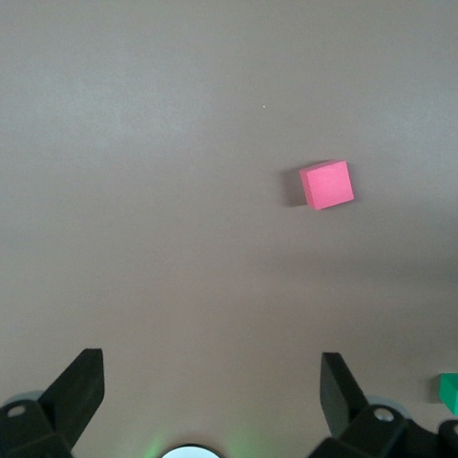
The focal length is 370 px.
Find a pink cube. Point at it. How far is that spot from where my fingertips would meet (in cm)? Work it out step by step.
Where the fingertips would meet: pixel (212, 372), depth: about 16.4 cm
Pink cube: pixel (326, 185), depth: about 54.3 cm
Forward = object depth - fingertip depth = 54.3 - 16.4 = 37.9 cm
Right of the fingertips: about 14.4 cm
Down from the fingertips: about -13.2 cm
Total distance = sqrt(forward^2 + right^2 + down^2) = sqrt(37.9^2 + 14.4^2 + (-13.2)^2) = 42.6 cm
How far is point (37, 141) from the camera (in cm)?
58.8
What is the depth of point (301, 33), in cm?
55.3
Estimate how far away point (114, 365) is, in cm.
67.5
